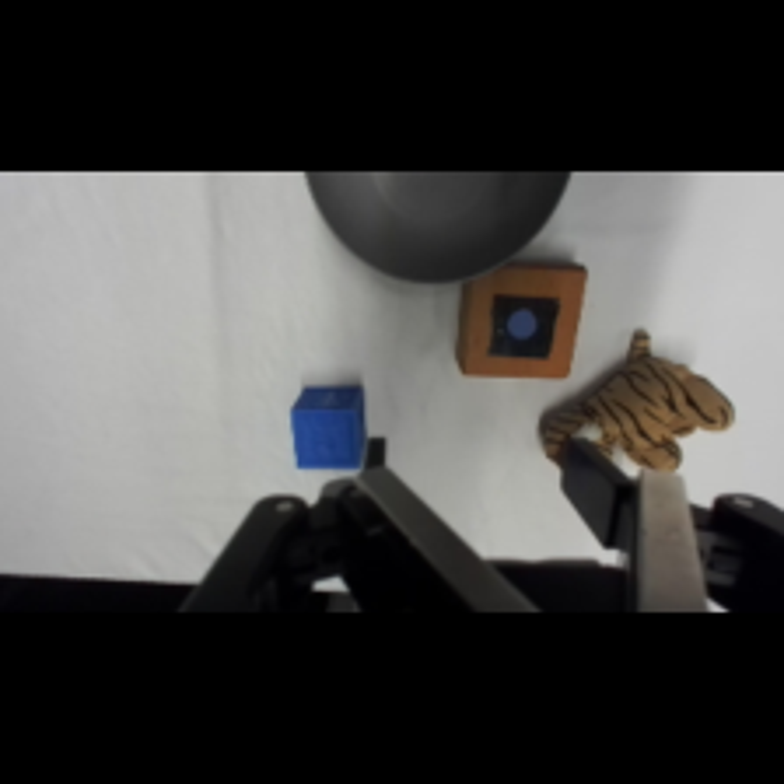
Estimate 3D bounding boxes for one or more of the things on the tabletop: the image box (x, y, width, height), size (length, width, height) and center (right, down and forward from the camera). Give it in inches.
1. tiger plush toy: [542, 332, 193, 140]; [5.0, 2.9, 2.9]; [7.8, 1.0, 14.3] in
2. blue cube: [290, 388, 78, 81]; [2.4, 2.4, 1.9]; [-2.1, 1.1, 15.2] in

